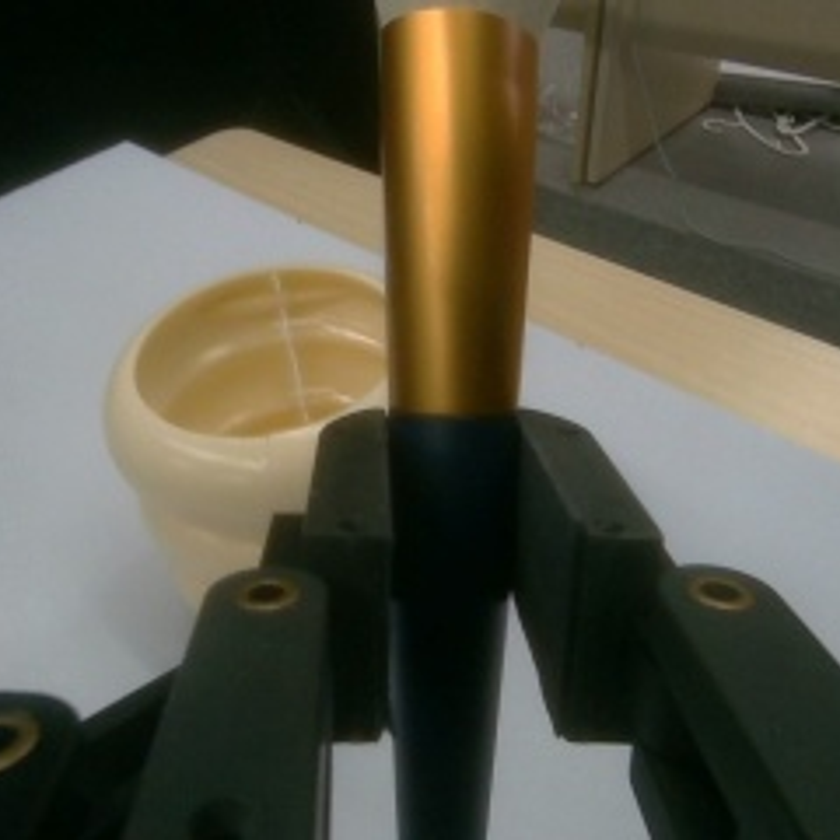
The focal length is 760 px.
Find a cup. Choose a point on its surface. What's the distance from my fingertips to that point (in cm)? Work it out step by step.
Where the fingertips would meet: at (436, 463), depth ≈ 11.2 cm
Cup: at (250, 362), depth ≈ 27.2 cm
Ahead = object depth − fingertip depth = 27.2 − 11.2 = 16.0 cm
Right of the fingertips ≈ -5.4 cm
Down from the fingertips ≈ -2.7 cm
Total distance = √(ahead² + right² + down²) = √(16.0² + (-5.4)² + (-2.7)²) = 17.1 cm
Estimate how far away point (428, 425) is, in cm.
8.4
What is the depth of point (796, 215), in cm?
166.3
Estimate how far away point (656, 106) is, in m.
1.81
